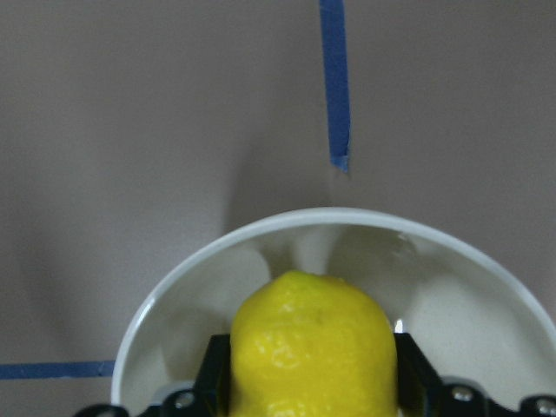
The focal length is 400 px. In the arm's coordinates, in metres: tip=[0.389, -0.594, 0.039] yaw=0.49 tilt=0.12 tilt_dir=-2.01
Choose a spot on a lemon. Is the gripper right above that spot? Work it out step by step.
Lemon: at (314, 347)
Spot straight below the gripper: (311, 308)
Gap right in the picture: about 0.002 m
Gap up in the picture: about 0.021 m, after correcting for the viewing angle (in raw pixels, the point is below the landing spot)
Picture right, in the arm's axes = (cos(yaw), sin(yaw)) = (cos(0.49), sin(0.49)) = (0.882, 0.471)
Picture up, in the arm's axes = (-sin(yaw), cos(yaw)) = (-0.471, 0.882)
Move = gap right * picture right + gap up * picture up = 0.002 * (0.882, 0.471) + 0.021 * (-0.471, 0.882) = (-0.008, 0.019) m
New position = tip + move = (0.389, -0.594) + (-0.008, 0.019) = (0.381, -0.575) m
Length of the move = sqrt((-0.008)^2 + 0.019^2) = 0.021 m
Lined up (within 0.02 m)? 0.021 >= 0.02, so no
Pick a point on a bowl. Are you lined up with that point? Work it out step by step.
Bowl: at (481, 329)
Spot straight below the gripper: (311, 308)
Gap right in the picture: about 0.066 m
Gap up in the picture: about 0.010 m, after correcting for the viewing angle (in raw pixels, the point is below the landing spot)
Picture right, in the arm's axes = (cos(yaw), sin(yaw)) = (cos(0.49), sin(0.49)) = (0.882, 0.471)
Picture up, in the arm's axes = (-sin(yaw), cos(yaw)) = (-0.471, 0.882)
Move = gap right * picture right + gap up * picture up = 0.066 * (0.882, 0.471) + 0.010 * (-0.471, 0.882) = (0.054, 0.040) m
New position = tip + move = (0.389, -0.594) + (0.054, 0.040) = (0.443, -0.554) m
Length of the move = sqrt(0.054^2 + 0.040^2) = 0.067 m
Lined up (within 0.02 m)? 0.067 >= 0.02, so no
